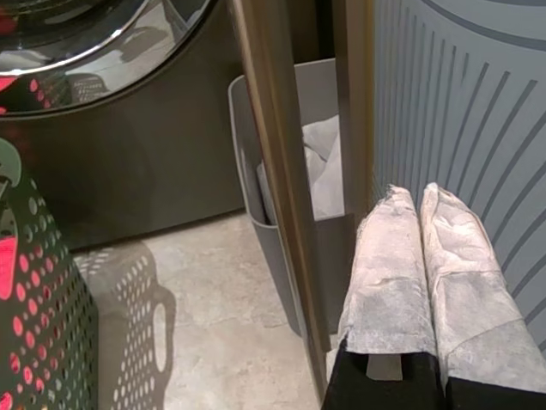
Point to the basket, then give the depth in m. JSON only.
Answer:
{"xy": [36, 260], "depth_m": 0.662}

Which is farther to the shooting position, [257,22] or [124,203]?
[124,203]

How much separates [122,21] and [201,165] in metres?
0.24

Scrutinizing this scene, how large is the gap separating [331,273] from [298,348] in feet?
0.63

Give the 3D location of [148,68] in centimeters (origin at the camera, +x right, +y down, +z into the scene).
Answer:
(-14.6, -16.5, 71.7)

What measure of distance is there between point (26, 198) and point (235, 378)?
35.7 cm

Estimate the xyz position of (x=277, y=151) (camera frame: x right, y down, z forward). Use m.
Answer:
(0.004, -0.029, 0.307)

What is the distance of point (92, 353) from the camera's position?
80.5 centimetres

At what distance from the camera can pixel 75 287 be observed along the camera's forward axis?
2.564 feet

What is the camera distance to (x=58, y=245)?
734 millimetres

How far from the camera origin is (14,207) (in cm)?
62.0

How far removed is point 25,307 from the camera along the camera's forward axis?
61.5cm

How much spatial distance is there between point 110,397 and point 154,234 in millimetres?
271

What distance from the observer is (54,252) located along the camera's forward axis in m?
0.72

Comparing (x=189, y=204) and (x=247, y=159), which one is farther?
(x=189, y=204)

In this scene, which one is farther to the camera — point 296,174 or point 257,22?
point 296,174

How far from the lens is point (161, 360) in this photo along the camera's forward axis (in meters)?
0.83

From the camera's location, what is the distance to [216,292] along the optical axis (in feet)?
2.91
